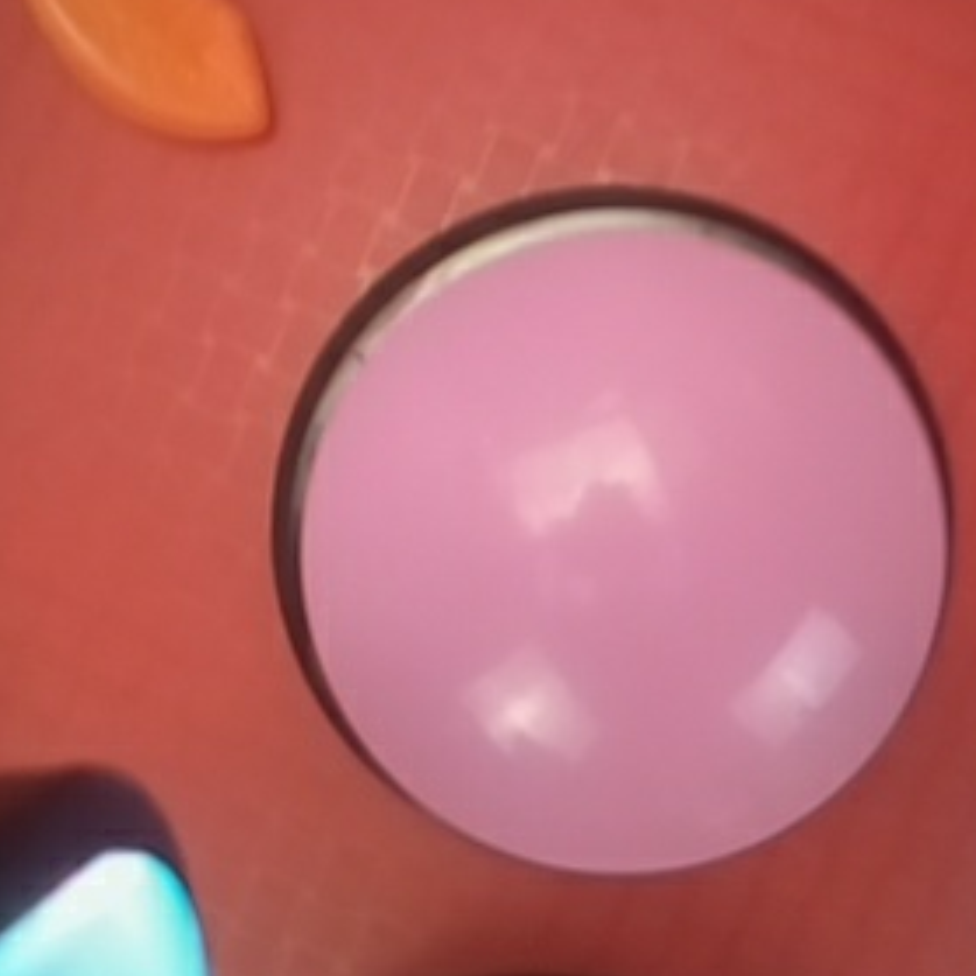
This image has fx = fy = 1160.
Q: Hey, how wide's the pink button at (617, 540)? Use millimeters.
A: 72 mm
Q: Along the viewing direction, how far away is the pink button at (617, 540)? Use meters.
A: 0.124 m
